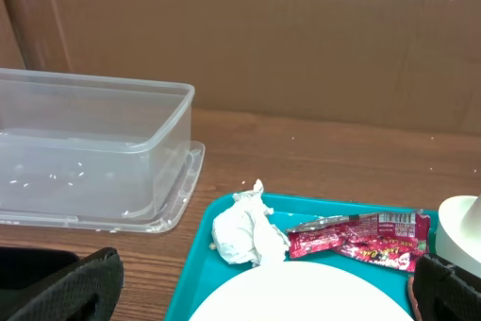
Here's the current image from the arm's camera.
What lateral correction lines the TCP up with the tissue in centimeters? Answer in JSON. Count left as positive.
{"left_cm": 1.6}
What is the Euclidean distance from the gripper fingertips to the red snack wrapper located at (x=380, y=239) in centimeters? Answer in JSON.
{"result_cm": 24.3}
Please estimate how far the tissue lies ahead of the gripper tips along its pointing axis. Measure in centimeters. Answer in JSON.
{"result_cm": 15.1}
